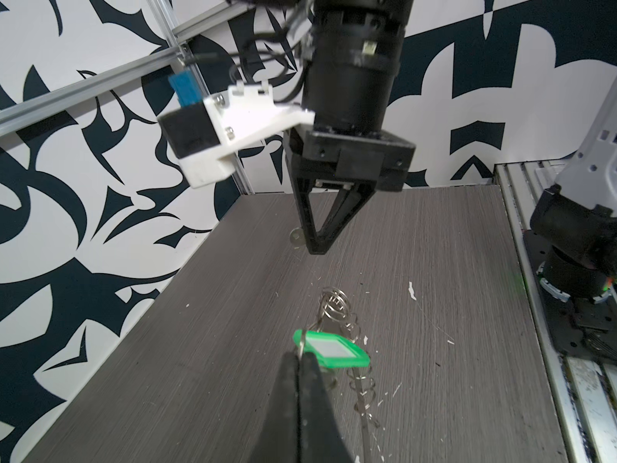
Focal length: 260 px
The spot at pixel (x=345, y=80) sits 15cm from the camera.
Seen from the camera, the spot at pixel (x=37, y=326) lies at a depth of 45cm.
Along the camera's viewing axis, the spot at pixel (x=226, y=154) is 16cm out.
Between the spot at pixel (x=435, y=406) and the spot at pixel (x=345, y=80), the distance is 36cm.
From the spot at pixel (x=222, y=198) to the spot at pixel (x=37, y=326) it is 52cm.
